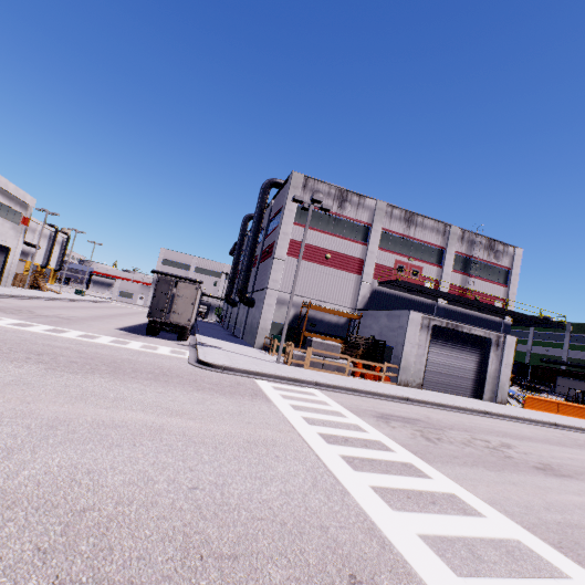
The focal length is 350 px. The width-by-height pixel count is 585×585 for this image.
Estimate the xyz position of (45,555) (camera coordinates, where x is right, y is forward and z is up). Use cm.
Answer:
(-221, 322, -237)

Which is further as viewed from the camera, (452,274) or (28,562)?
(452,274)

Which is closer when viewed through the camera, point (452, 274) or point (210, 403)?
point (210, 403)

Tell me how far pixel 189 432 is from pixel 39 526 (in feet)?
11.7

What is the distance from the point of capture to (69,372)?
9861mm

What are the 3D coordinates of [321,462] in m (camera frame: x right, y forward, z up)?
(0.58, 6.92, -3.35)

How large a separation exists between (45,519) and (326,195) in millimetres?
29338

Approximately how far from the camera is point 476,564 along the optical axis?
4.46m

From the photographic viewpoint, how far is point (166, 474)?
5.16 metres

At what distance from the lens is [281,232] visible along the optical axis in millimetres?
29017

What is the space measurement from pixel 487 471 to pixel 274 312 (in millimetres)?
21309

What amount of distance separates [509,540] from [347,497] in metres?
2.48

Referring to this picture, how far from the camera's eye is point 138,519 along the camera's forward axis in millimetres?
4011

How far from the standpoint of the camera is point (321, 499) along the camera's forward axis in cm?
539

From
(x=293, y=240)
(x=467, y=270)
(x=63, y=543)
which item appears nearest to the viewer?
(x=63, y=543)

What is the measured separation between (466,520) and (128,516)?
5.09 m

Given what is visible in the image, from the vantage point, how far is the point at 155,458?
5631 mm

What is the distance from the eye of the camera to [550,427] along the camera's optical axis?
19.4 m

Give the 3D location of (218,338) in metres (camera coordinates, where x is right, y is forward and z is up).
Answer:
(-6.18, 29.98, -3.94)

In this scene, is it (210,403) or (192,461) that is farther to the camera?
(210,403)

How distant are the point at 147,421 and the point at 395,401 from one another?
42.1ft

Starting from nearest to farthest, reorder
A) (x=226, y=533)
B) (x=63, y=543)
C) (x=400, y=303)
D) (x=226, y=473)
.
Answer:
1. (x=63, y=543)
2. (x=226, y=533)
3. (x=226, y=473)
4. (x=400, y=303)

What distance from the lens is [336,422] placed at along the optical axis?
10401 mm
